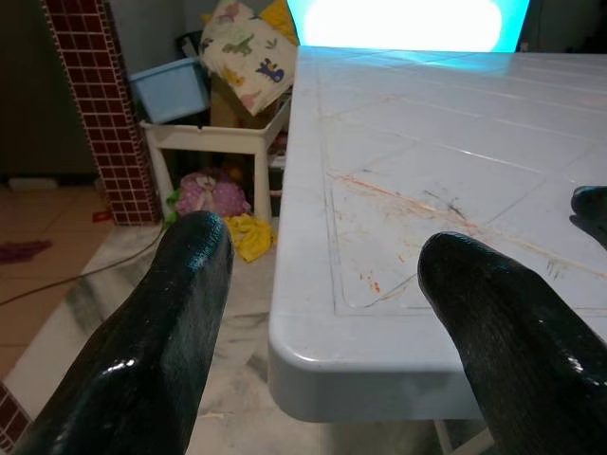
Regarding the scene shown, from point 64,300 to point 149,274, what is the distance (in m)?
1.25

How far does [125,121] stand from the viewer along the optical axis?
4.090 ft

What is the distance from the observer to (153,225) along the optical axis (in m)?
1.41

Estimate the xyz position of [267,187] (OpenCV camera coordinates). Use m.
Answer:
(-0.132, -0.141, 1.363)

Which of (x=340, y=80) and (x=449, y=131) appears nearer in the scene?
(x=449, y=131)

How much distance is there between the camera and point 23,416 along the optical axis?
2.384 feet

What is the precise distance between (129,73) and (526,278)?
143.0 centimetres

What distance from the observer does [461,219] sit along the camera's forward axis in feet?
0.84

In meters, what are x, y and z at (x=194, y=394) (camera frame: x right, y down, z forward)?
(-0.022, 0.033, 0.075)

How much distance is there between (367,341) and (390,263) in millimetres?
59

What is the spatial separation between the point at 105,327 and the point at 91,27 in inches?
52.15

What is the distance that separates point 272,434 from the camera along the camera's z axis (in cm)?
83.3

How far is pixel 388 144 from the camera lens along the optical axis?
36.6 centimetres

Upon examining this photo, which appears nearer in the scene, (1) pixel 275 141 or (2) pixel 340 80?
(2) pixel 340 80

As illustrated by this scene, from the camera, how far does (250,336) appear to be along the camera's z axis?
1028mm

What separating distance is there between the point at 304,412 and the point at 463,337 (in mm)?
119

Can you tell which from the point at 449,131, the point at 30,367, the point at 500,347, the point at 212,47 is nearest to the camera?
the point at 500,347

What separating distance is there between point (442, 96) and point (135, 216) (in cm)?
119.9

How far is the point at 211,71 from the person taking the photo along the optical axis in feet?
4.20

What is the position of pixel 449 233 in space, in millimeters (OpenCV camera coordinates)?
(39, 2, 104)

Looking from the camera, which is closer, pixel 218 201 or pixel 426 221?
pixel 426 221

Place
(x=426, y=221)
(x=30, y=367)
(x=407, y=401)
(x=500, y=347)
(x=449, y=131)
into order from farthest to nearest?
(x=30, y=367), (x=449, y=131), (x=426, y=221), (x=407, y=401), (x=500, y=347)

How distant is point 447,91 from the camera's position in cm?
53.7
